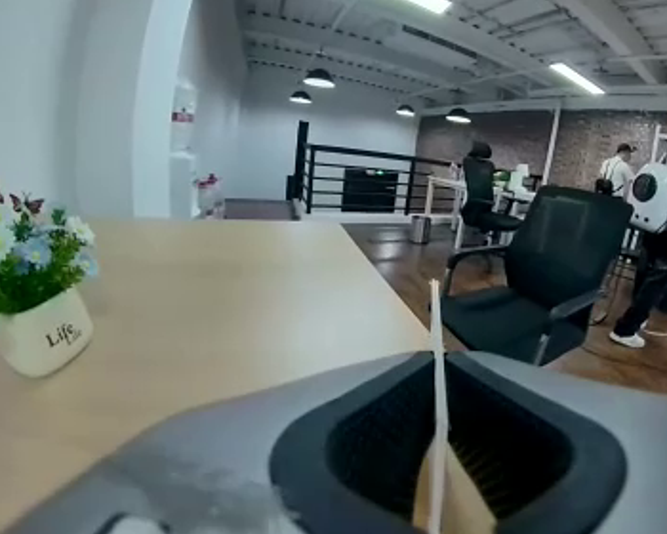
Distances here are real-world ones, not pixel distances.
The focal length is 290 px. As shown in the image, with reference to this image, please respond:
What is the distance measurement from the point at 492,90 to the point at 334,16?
313.5 centimetres

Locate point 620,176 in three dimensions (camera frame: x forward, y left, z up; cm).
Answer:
(214.8, -329.3, 93.6)

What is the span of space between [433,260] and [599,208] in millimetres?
1952

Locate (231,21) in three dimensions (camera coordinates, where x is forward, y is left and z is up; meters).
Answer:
(2.994, 1.551, 2.983)

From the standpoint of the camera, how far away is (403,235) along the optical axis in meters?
3.439

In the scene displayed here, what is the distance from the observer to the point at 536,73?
117.47 inches

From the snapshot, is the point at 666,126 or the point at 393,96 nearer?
the point at 666,126

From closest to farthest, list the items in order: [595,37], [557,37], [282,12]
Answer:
1. [595,37]
2. [557,37]
3. [282,12]

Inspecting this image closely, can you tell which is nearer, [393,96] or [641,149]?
[641,149]

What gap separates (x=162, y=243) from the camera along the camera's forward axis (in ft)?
2.246

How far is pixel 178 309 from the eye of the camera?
449 mm

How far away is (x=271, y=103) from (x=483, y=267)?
4.584 metres

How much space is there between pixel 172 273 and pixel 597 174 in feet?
16.050

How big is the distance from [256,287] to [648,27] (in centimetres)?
389.7

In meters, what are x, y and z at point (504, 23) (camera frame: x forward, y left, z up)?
(2.232, -1.868, 2.905)

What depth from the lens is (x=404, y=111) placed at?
442.4 centimetres

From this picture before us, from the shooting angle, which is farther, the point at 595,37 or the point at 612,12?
the point at 595,37

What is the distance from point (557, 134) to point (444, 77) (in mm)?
2235

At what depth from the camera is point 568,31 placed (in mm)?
1804

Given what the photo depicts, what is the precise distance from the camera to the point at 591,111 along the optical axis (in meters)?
2.767

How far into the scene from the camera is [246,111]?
487.0 centimetres

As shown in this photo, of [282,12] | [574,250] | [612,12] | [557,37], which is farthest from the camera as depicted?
[282,12]

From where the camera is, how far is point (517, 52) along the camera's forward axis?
2727mm
